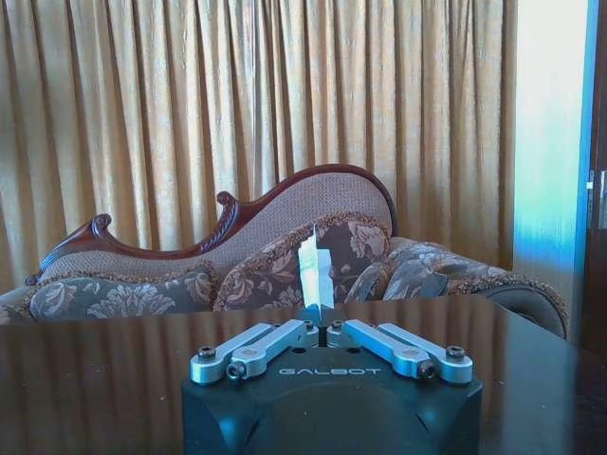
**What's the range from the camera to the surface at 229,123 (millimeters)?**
2167 millimeters.

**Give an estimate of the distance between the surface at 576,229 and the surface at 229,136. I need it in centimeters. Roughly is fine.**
179 centimeters.

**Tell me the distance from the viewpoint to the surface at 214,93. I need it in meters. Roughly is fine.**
2.16 meters.

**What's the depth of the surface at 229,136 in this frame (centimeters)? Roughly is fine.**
217 centimeters.

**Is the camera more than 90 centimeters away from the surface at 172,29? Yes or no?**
Yes.

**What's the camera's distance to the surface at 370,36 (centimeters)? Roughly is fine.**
225 centimeters.

